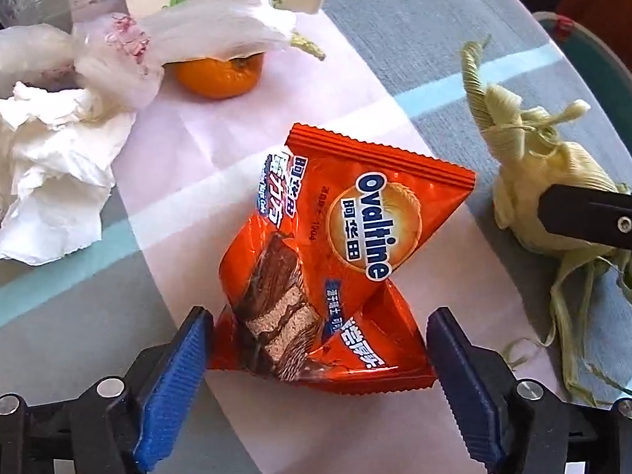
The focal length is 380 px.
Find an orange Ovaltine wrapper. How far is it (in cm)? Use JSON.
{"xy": [316, 312], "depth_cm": 11.4}
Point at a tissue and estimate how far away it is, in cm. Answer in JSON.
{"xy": [42, 148], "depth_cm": 10.7}
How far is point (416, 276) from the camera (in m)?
0.150
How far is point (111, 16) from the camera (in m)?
0.110
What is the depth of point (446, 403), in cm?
13.5
